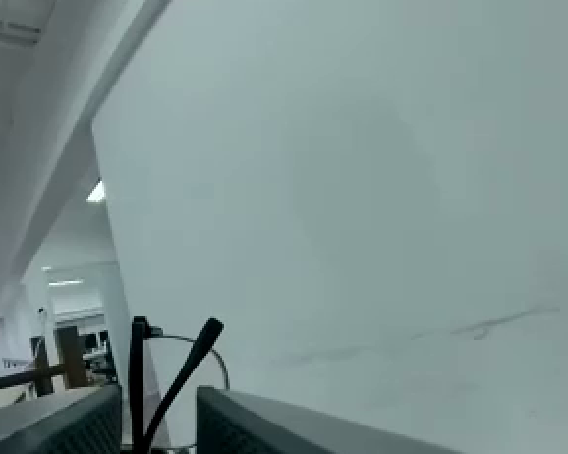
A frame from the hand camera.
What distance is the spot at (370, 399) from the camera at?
around 52.2 cm
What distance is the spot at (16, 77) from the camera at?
around 178.0 cm
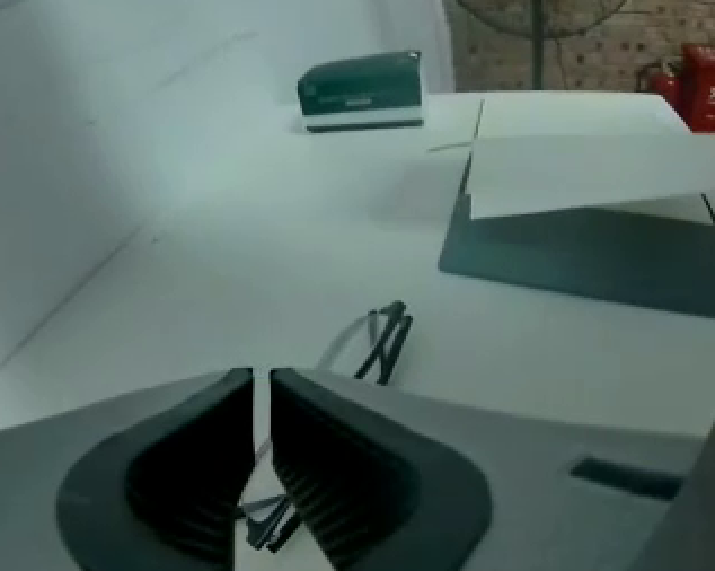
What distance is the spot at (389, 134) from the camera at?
around 39.3 cm
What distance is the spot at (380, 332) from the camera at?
around 22.9 cm
